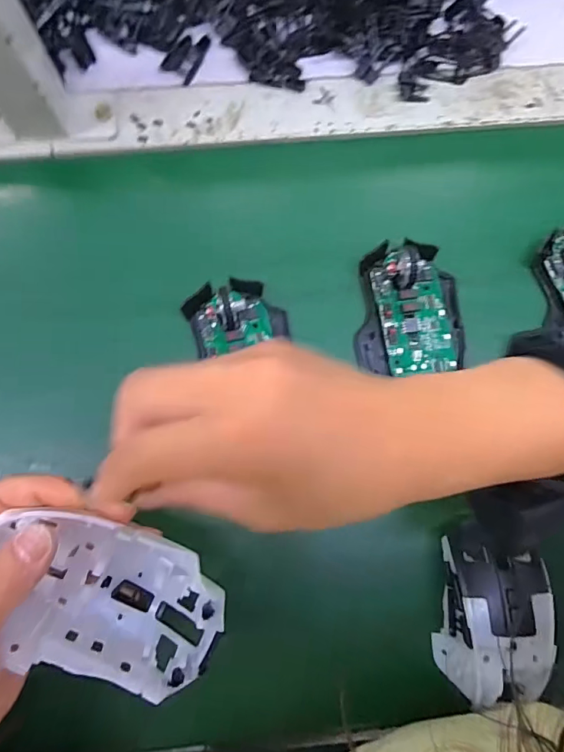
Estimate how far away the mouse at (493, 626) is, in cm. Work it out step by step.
Endpoints: (472, 523), (473, 709)
Physical span ≈ 10.9 cm
Span in the image = sqrt((473 - 472)^2 + (709 - 523)^2) = 186 px
Focal length ≈ 450 px
Depth = focal length * physical span / span in the image = 450 * 10.9 / 186 = 26.4 cm
